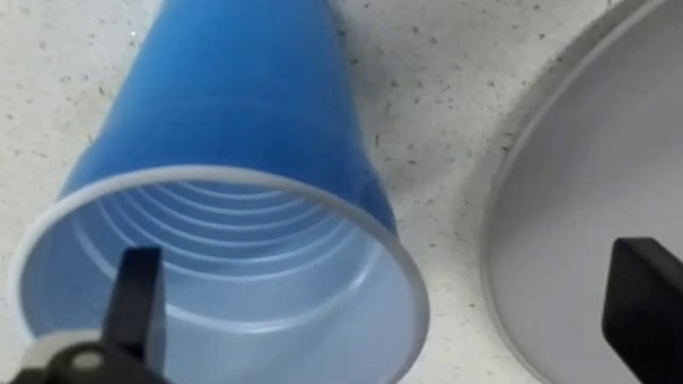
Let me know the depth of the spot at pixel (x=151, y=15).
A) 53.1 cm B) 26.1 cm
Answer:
B)
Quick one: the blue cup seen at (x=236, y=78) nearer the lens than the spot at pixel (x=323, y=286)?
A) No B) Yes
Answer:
B)
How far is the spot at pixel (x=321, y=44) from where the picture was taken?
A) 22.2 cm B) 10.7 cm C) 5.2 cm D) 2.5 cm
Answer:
A)
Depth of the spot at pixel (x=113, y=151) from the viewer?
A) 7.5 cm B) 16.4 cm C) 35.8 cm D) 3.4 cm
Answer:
B)
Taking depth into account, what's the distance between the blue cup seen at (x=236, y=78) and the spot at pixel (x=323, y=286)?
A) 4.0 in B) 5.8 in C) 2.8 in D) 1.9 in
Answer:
C)
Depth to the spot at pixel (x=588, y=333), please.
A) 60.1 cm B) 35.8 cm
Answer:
B)
